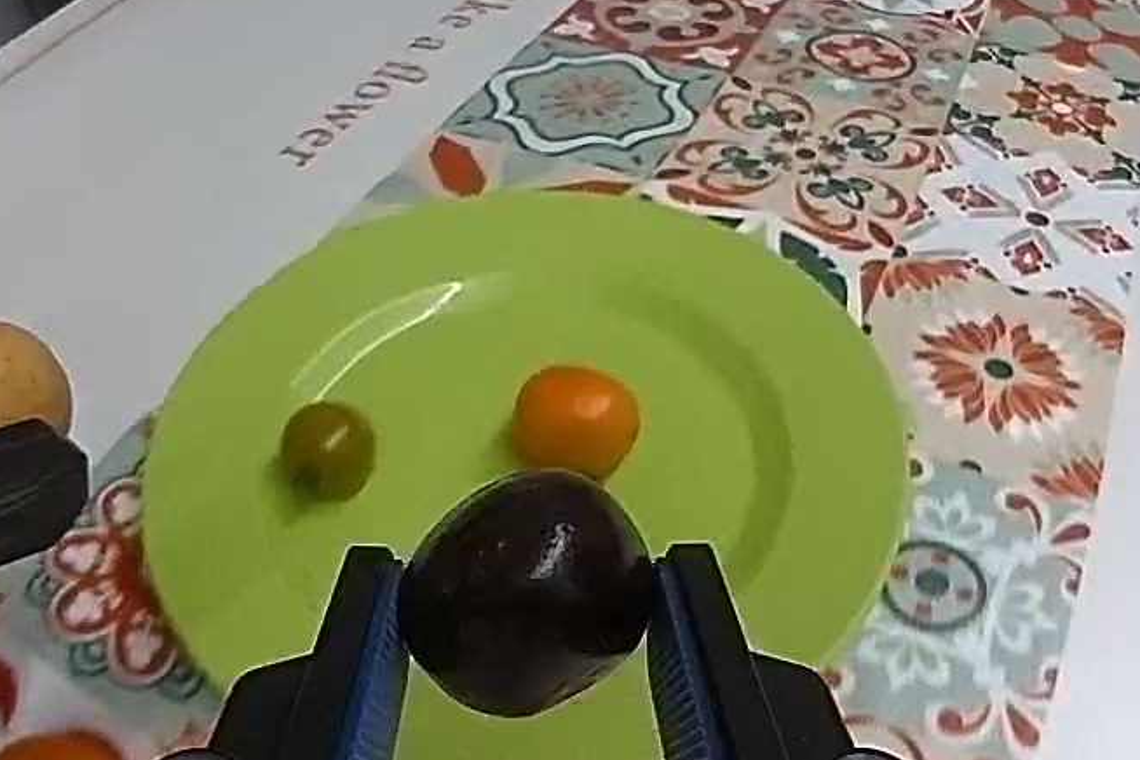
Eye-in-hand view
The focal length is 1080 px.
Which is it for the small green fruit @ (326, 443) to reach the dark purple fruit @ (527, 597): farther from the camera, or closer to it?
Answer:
Closer
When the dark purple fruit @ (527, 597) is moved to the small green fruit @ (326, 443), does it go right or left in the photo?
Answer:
Left
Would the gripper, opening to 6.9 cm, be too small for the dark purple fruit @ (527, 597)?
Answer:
Nope
